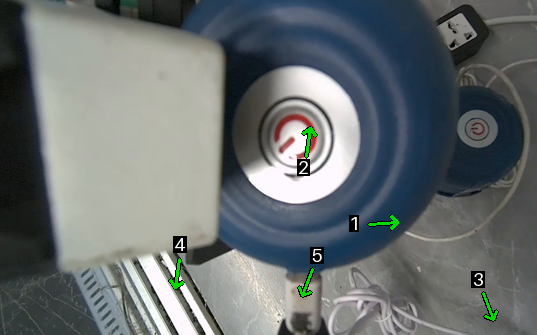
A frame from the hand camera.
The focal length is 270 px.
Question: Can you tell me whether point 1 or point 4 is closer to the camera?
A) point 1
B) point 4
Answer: A

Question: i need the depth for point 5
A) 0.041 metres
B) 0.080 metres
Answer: B

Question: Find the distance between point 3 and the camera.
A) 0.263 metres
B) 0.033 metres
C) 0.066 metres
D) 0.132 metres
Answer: A

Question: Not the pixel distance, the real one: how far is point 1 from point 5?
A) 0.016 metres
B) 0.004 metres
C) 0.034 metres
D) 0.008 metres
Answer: C

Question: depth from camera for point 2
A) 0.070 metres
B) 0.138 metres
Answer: A

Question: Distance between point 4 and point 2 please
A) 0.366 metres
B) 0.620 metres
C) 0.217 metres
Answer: A

